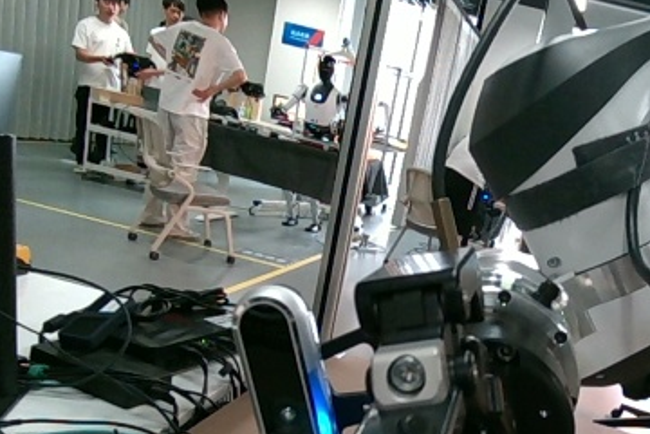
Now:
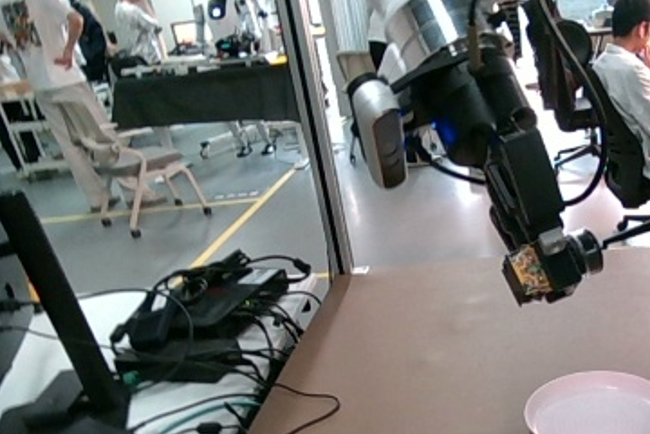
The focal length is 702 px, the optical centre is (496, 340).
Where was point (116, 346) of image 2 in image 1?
[45, 335]
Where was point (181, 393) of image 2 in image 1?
[83, 406]
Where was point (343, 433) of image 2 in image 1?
out of view
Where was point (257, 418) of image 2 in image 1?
out of view
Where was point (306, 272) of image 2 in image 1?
hidden
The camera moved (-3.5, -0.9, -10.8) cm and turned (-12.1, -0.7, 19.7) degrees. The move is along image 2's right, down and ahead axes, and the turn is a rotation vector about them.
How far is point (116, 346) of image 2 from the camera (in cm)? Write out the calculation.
In image 1: (45, 335)
Lens distortion: small
Without the rotation = (45, 335) rotated by (12.1, 0.7, -19.7) degrees = (56, 340)
Parallax in x = 56 − 116 = -60 px
Pixels from centre = 56 − 496 = -440 px
Depth = (focal length × move right − pixels from centre × move ahead) ÷ parallax = (702 × (-3.5) − (-440) × (-10.8)) ÷ (-60) = (-2457 − 4752) ÷ (-60) = -7209 ÷ (-60) = 120.2 cm
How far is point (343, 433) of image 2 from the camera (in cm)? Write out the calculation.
In image 1: out of view, so can't triangulate
Depth by eye ≈ 93.1 cm
